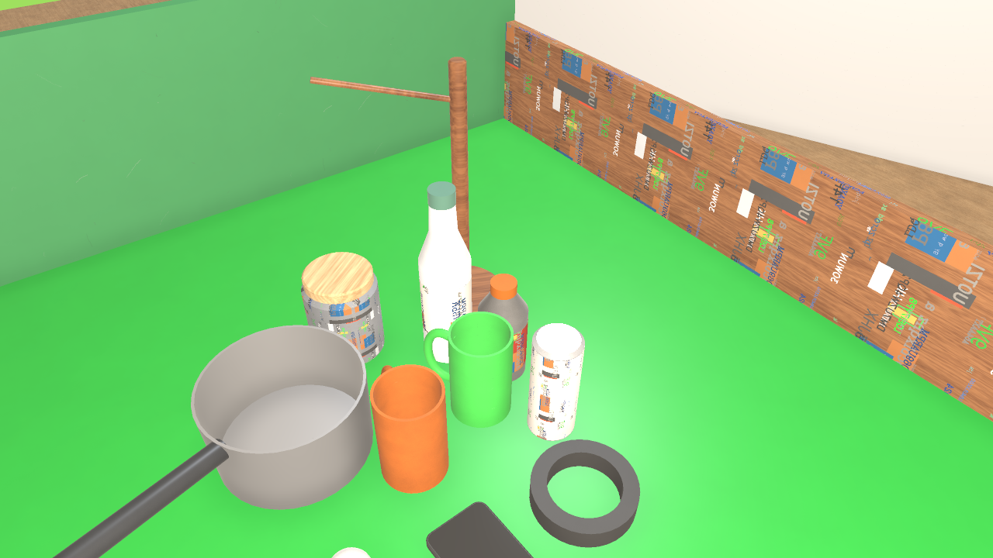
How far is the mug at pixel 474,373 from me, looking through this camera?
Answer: roughly 72.3 centimeters
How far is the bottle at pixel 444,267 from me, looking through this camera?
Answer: roughly 76.3 centimeters
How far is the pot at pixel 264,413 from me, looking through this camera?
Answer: roughly 78.5 centimeters
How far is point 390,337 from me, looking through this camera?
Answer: roughly 88.7 centimeters
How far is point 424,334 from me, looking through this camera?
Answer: roughly 84.7 centimeters
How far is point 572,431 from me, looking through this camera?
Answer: roughly 77.1 centimeters
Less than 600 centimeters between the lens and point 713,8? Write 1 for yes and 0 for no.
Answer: 1
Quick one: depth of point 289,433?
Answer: roughly 76.4 centimeters
